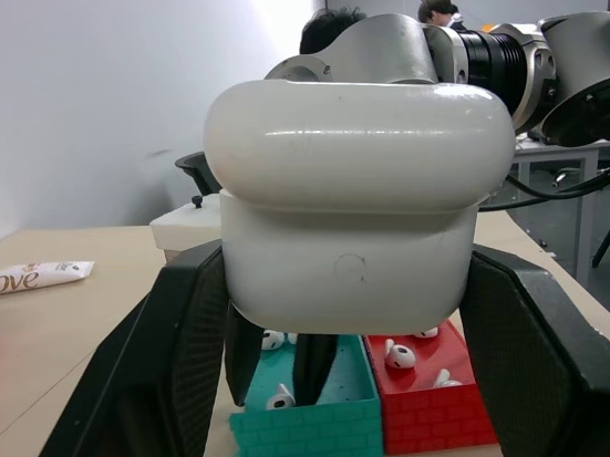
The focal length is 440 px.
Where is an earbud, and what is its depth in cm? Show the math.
Pixel: (397, 355)
Edges: (385, 353), (413, 353)
Span in pixels = 413 - 385 = 28 px
Physical span ≈ 1.8 cm
Depth = focal length · physical span / span in pixels = 440 · 1.8 / 28 = 28.3 cm
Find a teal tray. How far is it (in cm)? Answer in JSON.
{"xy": [339, 430], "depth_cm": 22.6}
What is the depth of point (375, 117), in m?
0.073
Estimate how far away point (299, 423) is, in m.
0.223
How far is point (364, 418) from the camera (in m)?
0.225
